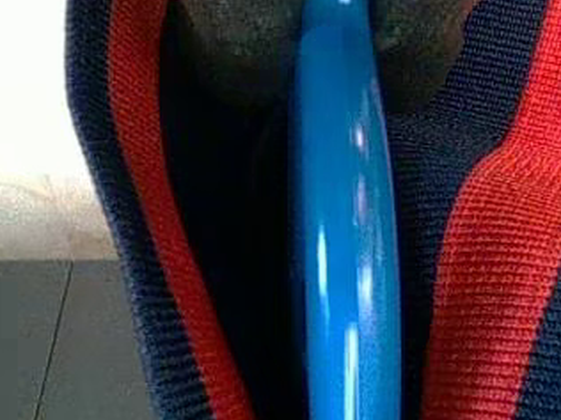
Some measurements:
Q: camera to point (284,64) distance pls
A. 3.0 inches
B. 1.5 inches
A: A
Q: Tell me if point (540,275) is beyond 7.2 inches from the camera.
A. Yes
B. No
A: B
Q: How far back from the lens is point (148,332)?
A. 3.0 inches
B. 1.1 inches
C. 1.8 inches
D. 4.9 inches
A: A
Q: Has point (332,103) got more than 2 inches of space between it and the camera?
A. Yes
B. No
A: A
